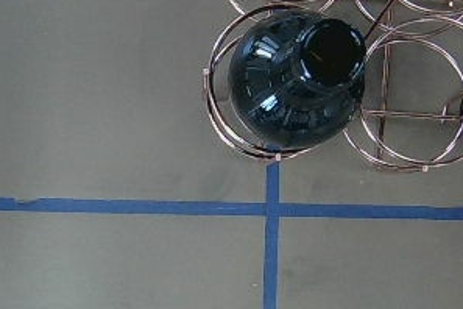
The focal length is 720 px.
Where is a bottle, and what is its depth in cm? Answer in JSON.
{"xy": [296, 67], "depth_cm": 28.2}
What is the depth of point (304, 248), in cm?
53.3
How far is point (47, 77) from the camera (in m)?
0.53
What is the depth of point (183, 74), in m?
0.53
